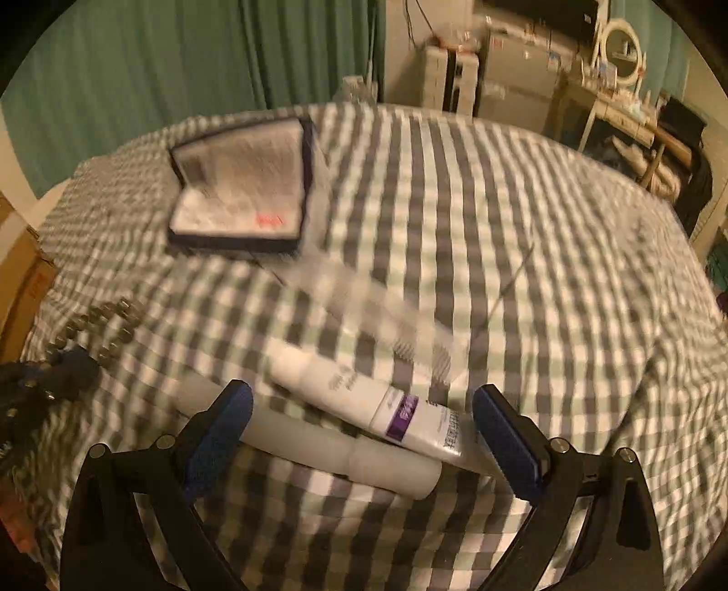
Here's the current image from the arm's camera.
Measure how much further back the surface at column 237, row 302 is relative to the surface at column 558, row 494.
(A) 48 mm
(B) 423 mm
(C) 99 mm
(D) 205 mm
(C) 99 mm
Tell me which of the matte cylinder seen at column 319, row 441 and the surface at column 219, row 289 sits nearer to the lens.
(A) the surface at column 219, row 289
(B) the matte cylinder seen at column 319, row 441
(B) the matte cylinder seen at column 319, row 441
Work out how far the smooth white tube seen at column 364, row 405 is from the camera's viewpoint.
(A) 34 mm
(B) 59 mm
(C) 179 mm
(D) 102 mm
(D) 102 mm
